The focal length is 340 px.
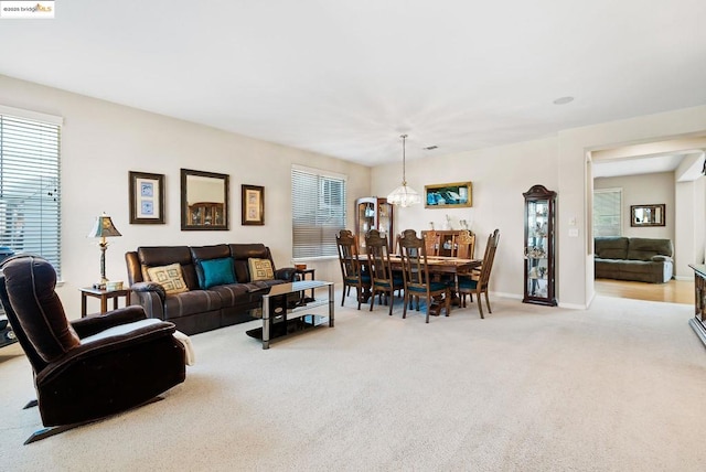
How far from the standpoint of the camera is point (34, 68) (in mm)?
3201

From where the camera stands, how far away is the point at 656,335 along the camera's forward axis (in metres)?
3.73

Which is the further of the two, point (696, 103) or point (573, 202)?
point (573, 202)

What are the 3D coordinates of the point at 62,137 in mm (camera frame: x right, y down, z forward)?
(-3170, -1077, 3688)

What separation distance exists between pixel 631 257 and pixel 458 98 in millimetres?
7424

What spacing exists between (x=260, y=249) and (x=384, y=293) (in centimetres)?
207

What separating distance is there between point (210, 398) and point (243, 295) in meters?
1.95

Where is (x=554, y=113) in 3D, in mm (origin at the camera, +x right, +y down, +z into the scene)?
(2598, -1587, 4363)

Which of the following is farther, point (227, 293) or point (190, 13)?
point (227, 293)

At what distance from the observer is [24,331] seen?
6.22ft

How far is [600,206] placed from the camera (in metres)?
9.59

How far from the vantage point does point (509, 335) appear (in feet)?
12.3

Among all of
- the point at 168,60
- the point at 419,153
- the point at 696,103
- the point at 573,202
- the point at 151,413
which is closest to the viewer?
the point at 151,413

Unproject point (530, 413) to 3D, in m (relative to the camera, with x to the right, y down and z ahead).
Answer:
(1.13, 1.13, 2.15)

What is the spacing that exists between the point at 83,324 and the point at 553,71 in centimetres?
453

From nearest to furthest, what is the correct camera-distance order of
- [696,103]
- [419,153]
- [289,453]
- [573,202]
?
[289,453] < [696,103] < [573,202] < [419,153]

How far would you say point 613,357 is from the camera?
3.09 metres

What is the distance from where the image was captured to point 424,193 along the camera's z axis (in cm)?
698

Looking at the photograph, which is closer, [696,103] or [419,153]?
[696,103]

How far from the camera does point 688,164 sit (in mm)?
6812

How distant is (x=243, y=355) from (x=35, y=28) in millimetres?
3079

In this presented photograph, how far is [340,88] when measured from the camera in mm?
3625

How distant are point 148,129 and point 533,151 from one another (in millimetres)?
5818
